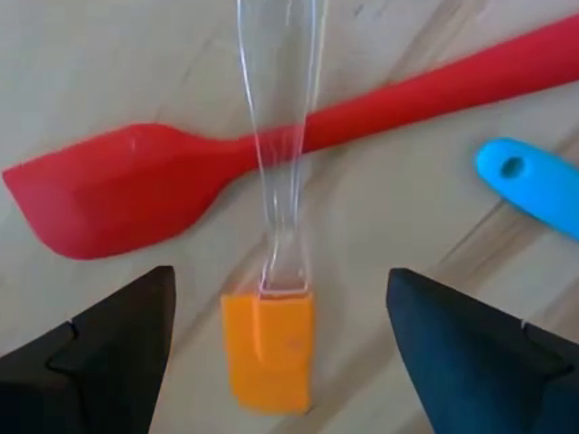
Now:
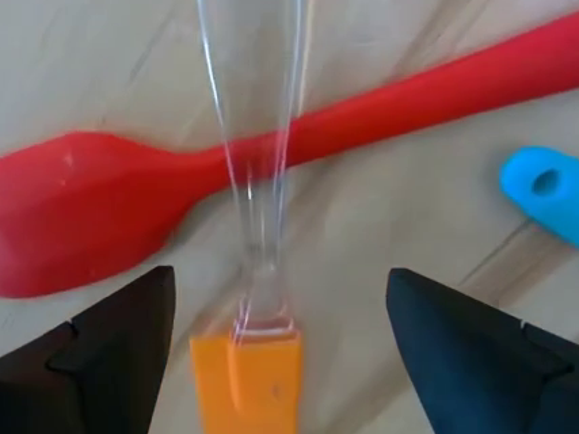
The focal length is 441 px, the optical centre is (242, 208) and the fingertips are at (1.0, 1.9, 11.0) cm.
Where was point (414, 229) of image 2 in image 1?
[407, 206]
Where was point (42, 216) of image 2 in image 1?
[109, 191]
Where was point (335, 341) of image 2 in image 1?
[342, 301]
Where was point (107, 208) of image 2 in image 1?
[160, 184]
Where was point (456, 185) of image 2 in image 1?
[440, 169]
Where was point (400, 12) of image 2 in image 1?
[393, 32]
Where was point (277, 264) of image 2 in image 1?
[294, 233]
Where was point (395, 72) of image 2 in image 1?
[388, 78]
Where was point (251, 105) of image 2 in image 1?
[275, 105]
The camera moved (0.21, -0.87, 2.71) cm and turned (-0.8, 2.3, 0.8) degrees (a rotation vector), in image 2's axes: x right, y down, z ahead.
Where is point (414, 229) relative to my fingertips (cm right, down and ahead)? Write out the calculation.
In image 1: (407, 206)
Lens distortion: small
With the camera's turn undone = (407, 206) rotated by (0.8, -2.3, -0.8) degrees = (387, 198)
Shift in y = 198 − 229 = -31 px
Pixels from centre = 198 − 208 = -10 px
Depth = (focal length × move down − pixels from centre × move ahead) ÷ shift = (441 × (-0.87) − (-10) × 2.71) ÷ (-31) = (-383.67 − (-27.1)) ÷ (-31) = -356.57 ÷ (-31) = 11.5 cm
Right of the camera = (x − centre x) × depth ÷ focal length = (414 − 242) × 11.5 ÷ 441 = 4.5 cm
Down from the camera = (y − centre y) × depth ÷ focal length = (229 − 208) × 11.5 ÷ 441 = 0.5 cm
From the fingertips = (right, down, depth) − fingertips = (4.5, 0.5, 11.5) − (1.0, 1.9, 11.0) = (3.5, -1.4, 0.5) cm
Between the fingers? maybe
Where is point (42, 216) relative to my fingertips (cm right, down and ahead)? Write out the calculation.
In image 1: (109, 191)
Lens distortion: small
With the camera's turn undone = (109, 191) rotated by (0.8, -2.3, -0.8) degrees = (89, 187)
Shift in x = 89 − 42 = 47 px
Pixels from centre = 89 − 242 = -153 px
Depth = (focal length × move right − pixels from centre × move ahead) ÷ shift = (441 × 0.21 − (-153) × 2.71) ÷ 47 = (92.61 − (-414.63)) ÷ 47 = 507.24 ÷ 47 = 10.8 cm
Right of the camera = (x − centre x) × depth ÷ focal length = (42 − 242) × 10.8 ÷ 441 = -4.9 cm
Down from the camera = (y − centre y) × depth ÷ focal length = (216 − 208) × 10.8 ÷ 441 = 0.2 cm
From the fingertips = (right, down, depth) − fingertips = (-4.9, 0.2, 10.8) − (1.0, 1.9, 11.0) = (-5.9, -1.7, -0.2) cm
Between the fingers? no
